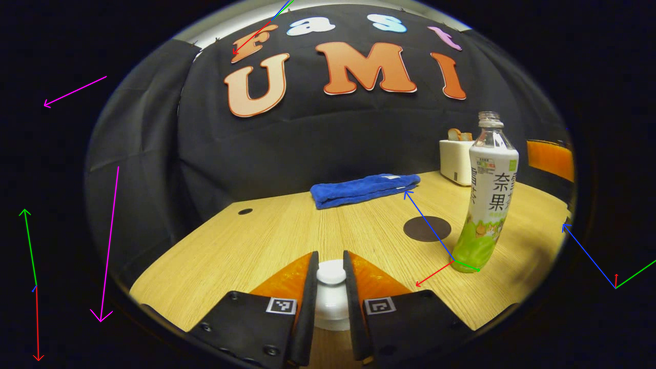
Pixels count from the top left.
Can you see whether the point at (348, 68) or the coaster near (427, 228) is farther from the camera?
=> point at (348, 68)
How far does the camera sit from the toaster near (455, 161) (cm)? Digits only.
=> 40.5
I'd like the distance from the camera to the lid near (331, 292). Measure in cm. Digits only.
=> 9.3
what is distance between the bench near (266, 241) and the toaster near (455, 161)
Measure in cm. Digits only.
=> 59.7
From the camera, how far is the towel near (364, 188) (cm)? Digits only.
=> 48.8
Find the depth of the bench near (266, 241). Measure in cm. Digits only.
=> 32.5
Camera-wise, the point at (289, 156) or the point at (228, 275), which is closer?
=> point at (228, 275)
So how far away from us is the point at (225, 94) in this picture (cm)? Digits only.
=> 47.9
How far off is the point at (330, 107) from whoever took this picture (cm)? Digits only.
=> 49.6
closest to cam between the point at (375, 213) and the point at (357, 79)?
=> point at (375, 213)
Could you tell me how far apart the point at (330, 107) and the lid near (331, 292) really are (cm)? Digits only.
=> 56.2
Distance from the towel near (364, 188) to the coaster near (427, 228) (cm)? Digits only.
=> 25.0
